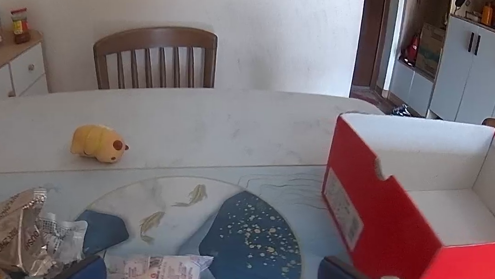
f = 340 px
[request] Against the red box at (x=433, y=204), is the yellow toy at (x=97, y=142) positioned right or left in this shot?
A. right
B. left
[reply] B
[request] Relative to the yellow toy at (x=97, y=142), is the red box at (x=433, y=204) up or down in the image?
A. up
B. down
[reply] B
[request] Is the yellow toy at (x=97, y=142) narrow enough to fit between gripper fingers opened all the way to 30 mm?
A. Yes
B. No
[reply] B
